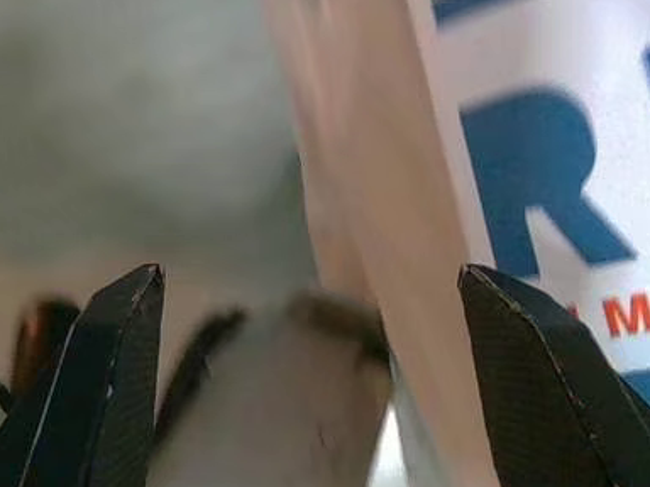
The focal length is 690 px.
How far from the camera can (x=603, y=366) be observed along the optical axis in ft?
0.278

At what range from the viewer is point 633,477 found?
73 millimetres

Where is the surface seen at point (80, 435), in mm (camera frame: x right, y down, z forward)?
(-26, 20, 71)

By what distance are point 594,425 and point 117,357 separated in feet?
0.176

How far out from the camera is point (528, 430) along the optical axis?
89mm

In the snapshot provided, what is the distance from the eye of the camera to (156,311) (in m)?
0.105

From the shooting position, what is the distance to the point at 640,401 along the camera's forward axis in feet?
0.265

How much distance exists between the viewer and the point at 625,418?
79 mm

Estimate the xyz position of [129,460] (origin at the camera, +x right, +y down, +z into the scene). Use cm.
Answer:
(-2.3, 2.6, 8.0)

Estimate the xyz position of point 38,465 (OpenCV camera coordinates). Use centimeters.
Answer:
(-2.9, 2.2, 6.8)

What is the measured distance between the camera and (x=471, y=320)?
0.353 feet

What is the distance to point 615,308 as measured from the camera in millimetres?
121

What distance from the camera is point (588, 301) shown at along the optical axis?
0.402 feet
